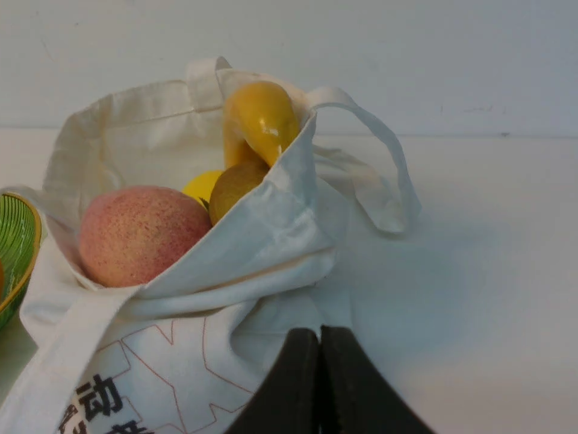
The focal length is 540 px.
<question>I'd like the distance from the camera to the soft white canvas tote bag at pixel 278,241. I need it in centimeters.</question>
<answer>Approximately 26.0 centimeters.</answer>
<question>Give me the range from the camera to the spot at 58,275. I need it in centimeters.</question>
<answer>Looks like 28.2 centimeters.</answer>
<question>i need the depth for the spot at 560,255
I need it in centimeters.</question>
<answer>Close to 39.6 centimeters.</answer>
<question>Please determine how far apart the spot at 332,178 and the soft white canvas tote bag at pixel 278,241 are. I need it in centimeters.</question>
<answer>Straight line: 24.3 centimeters.</answer>
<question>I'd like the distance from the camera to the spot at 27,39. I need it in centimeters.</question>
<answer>56.5 centimeters.</answer>
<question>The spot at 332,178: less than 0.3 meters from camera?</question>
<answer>no</answer>
